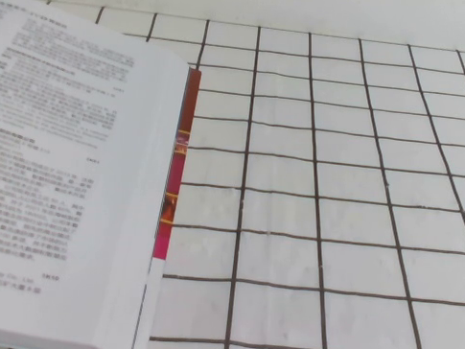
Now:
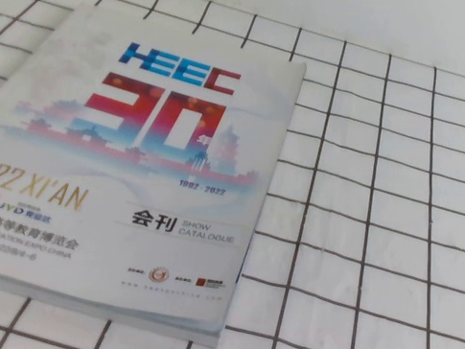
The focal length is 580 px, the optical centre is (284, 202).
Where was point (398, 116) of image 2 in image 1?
[329, 88]
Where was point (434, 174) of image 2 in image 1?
[381, 138]
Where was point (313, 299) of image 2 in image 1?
[267, 288]
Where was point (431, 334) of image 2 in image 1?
[413, 302]
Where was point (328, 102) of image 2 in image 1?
[250, 84]
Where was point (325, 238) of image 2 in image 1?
[270, 220]
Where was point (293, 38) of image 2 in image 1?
[202, 30]
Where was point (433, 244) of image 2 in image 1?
[395, 206]
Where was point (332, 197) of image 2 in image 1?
[270, 178]
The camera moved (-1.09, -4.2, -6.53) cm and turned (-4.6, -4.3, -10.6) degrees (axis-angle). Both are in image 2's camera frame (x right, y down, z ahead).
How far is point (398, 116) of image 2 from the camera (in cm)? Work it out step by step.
Same point in image 1: (329, 88)
Lens distortion: small
Without the rotation = (329, 88) rotated by (4.6, 4.3, 10.6) degrees = (399, 52)
Shift in y = 52 - 116 = -64 px
Pixels from centre = 52 - 202 = -150 px
Depth = (focal length · move down - pixels from centre · move ahead) / shift = (580 · (-4.2) - (-150) · (-6.53)) / (-64) = (-2436 - 979.5) / (-64) = -3415.5 / (-64) = 53.4 cm
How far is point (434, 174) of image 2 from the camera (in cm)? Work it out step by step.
Same point in image 1: (381, 138)
Lens distortion: small
Without the rotation = (381, 138) rotated by (4.6, 4.3, 10.6) degrees = (442, 113)
Shift in y = 113 - 174 = -61 px
Pixels from centre = 113 - 202 = -89 px
Depth = (focal length · move down - pixels from centre · move ahead) / shift = (580 · (-4.2) - (-89) · (-6.53)) / (-61) = (-2436 - 581.17) / (-61) = -3017.17 / (-61) = 49.5 cm
